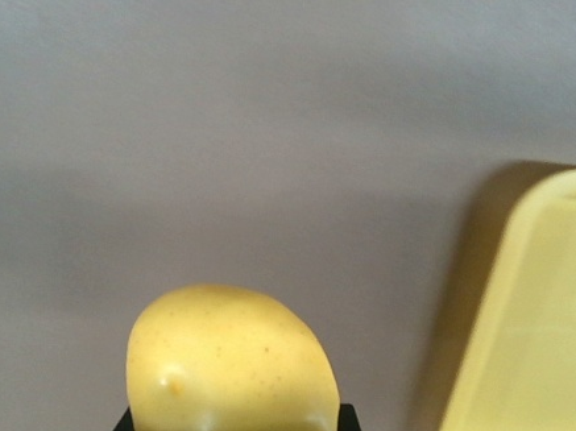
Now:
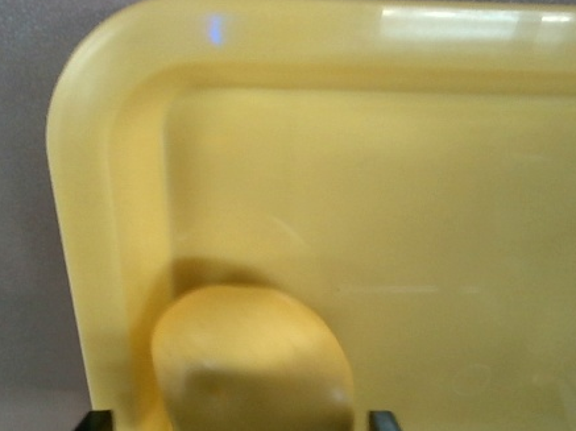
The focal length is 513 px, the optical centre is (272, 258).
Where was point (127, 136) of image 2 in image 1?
[531, 221]
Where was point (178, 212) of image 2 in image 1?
[533, 256]
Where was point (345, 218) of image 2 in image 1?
out of view
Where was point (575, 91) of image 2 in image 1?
out of view
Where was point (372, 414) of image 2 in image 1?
on the gripper
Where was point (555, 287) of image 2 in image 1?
out of view
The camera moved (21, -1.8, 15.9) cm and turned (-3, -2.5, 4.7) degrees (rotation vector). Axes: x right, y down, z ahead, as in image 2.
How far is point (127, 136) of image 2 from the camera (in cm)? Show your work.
Match in image 1: (531, 221)
Lens distortion: small
With the camera's turn undone = (531, 221) rotated by (3, 2.5, -4.7) degrees = (556, 170)
Disparity in x = 556 - 127 = 429 px
Pixels from centre = 556 - 272 = 284 px
Depth = (focal length · move right - pixels from centre · move ahead) / disparity = (513 · 21 - 284 · 15.9) / 429 = (10773 - 4515.6) / 429 = 6257.4 / 429 = 14.6 cm
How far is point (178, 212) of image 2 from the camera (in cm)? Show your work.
Match in image 1: (533, 256)
Lens distortion: small
With the camera's turn undone = (533, 256) rotated by (3, 2.5, -4.7) degrees = (560, 206)
Disparity in x = 560 - 178 = 382 px
Pixels from centre = 560 - 272 = 288 px
Depth = (focal length · move right - pixels from centre · move ahead) / disparity = (513 · 21 - 288 · 15.9) / 382 = (10773 - 4579.2) / 382 = 6193.8 / 382 = 16.2 cm
